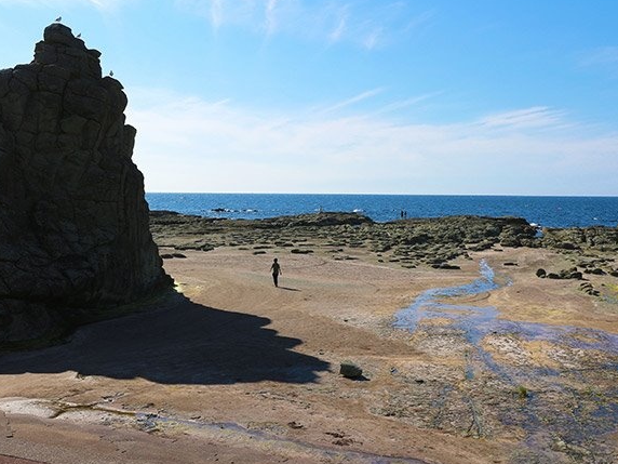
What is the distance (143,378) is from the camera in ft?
67.3

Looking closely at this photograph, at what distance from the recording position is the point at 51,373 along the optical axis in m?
20.7

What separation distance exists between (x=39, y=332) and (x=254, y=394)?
40.6ft

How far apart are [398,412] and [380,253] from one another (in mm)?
47679

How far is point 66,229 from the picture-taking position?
2981 centimetres

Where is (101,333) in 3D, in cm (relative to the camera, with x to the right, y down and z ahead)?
(-1039, 508, 2718)

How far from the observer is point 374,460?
47.1 ft

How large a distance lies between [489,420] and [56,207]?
2472 centimetres

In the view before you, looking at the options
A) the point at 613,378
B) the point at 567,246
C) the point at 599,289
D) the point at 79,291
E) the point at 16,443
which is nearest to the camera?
the point at 16,443

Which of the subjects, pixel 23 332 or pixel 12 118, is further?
pixel 12 118

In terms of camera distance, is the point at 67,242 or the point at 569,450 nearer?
the point at 569,450

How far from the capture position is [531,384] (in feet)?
69.6

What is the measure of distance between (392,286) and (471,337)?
16027mm

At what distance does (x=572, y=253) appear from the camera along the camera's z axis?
217 ft

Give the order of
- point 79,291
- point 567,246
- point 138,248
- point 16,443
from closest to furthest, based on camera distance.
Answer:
point 16,443
point 79,291
point 138,248
point 567,246

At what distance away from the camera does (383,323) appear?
31.0m

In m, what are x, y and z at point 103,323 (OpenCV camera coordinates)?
(-10.94, 4.89, 28.90)

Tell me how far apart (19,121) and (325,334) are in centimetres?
2077

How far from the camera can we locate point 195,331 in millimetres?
28305

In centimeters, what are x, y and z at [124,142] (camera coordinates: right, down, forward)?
(-1256, -610, 3717)

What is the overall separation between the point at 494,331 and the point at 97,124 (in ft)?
84.0

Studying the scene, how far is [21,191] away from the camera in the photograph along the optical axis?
29.6 meters

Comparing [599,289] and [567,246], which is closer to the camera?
[599,289]
